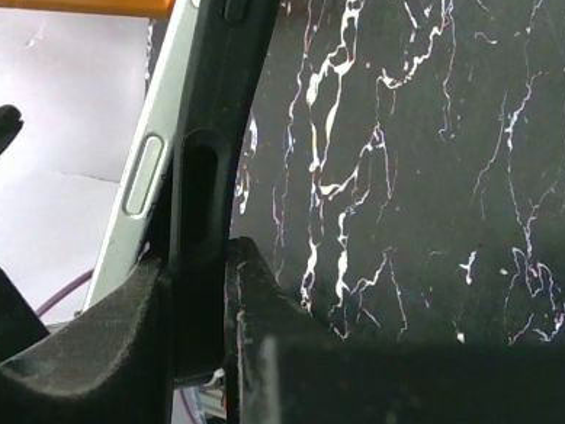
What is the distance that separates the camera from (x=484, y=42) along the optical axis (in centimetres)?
27.7

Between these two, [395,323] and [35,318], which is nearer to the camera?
[35,318]

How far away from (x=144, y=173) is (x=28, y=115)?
0.619 metres

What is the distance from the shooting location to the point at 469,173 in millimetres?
289

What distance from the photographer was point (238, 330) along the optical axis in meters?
0.090

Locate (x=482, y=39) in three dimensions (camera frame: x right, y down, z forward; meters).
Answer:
(0.087, -0.075, 0.277)

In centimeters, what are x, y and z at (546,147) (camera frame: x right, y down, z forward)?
(10.3, -2.6, 25.4)

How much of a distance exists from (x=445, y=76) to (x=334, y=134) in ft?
0.309

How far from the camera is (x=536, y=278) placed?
26.3 cm

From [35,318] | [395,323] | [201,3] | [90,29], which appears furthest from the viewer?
[90,29]

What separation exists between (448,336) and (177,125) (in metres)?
0.236

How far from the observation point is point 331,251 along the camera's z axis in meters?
0.392

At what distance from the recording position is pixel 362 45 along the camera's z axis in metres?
0.351

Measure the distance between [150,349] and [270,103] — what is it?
37.9 centimetres

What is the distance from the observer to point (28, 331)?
20.6 cm

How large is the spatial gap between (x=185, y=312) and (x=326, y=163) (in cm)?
29.2

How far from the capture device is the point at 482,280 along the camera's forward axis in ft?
0.944

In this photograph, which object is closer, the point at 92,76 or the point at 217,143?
the point at 217,143

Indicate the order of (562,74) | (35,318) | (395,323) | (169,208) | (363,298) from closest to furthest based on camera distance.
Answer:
(169,208)
(35,318)
(562,74)
(395,323)
(363,298)

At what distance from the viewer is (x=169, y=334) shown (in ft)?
0.280

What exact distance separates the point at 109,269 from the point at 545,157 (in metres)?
0.192

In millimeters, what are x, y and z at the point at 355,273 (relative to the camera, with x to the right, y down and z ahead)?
(41, 35, 372)
